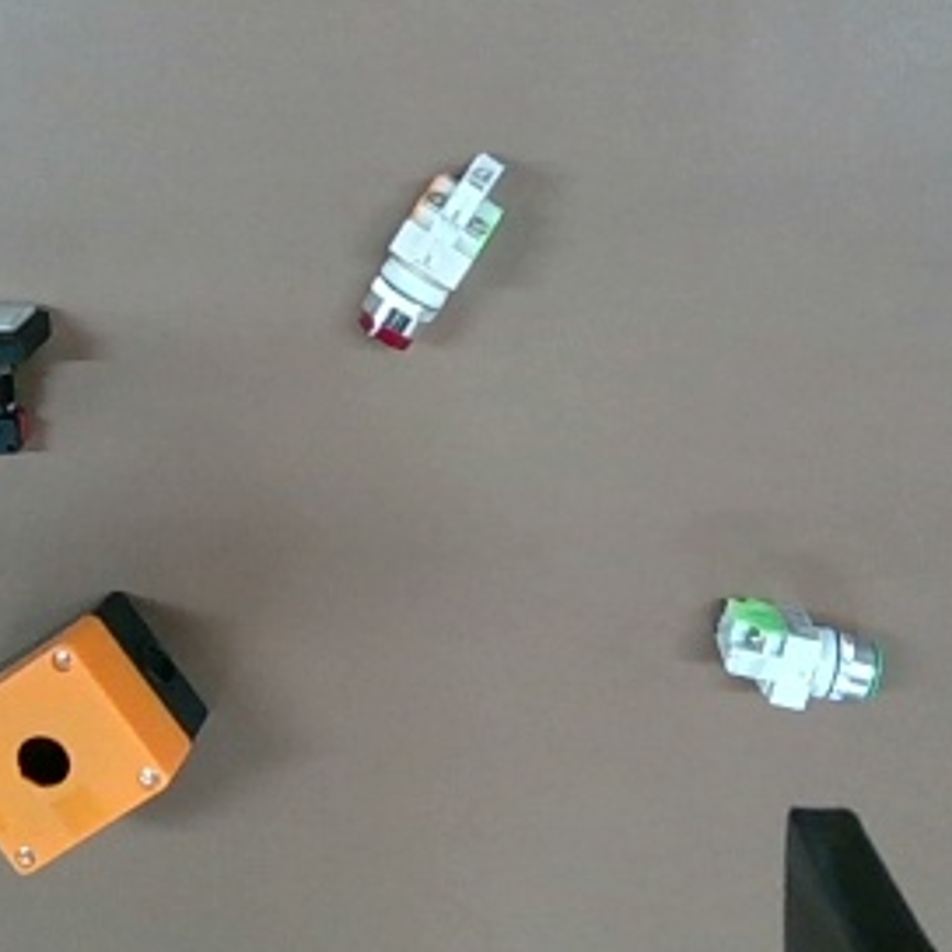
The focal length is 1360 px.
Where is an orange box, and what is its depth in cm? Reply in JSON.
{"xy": [75, 736], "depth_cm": 53.1}
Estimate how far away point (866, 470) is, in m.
0.561
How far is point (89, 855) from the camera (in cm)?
61.4
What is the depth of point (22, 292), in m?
0.570
